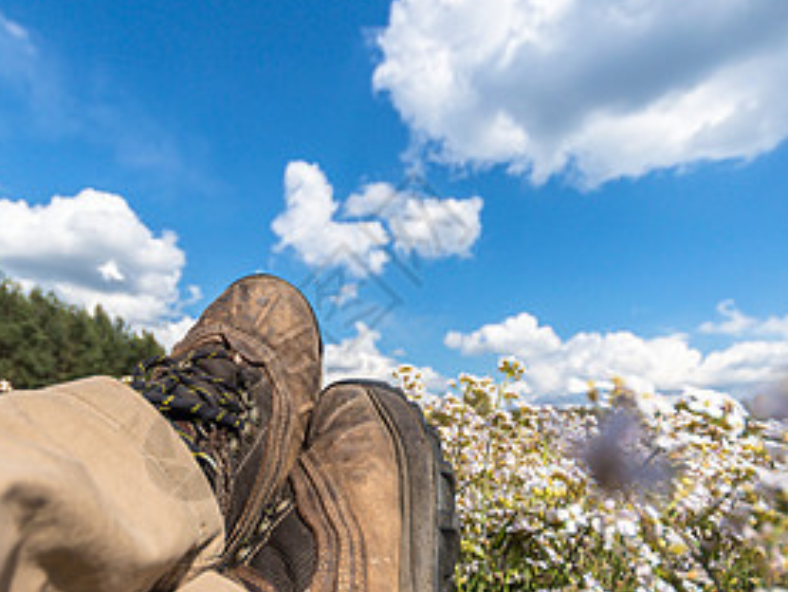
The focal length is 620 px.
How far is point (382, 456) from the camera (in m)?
0.454
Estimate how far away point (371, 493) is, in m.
0.434
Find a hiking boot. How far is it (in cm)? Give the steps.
Location: (243, 399)
Endpoints: (231, 562), (248, 277)
Size in pixels = sqrt((248 - 231)^2 + (562 - 277)^2) = 286 px
Physical size ≈ 21.0 cm
Distance from the camera = focal length * physical size / size in pixels = 620 * 21.0 / 286 = 45.5 cm
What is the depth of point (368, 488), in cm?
43.8
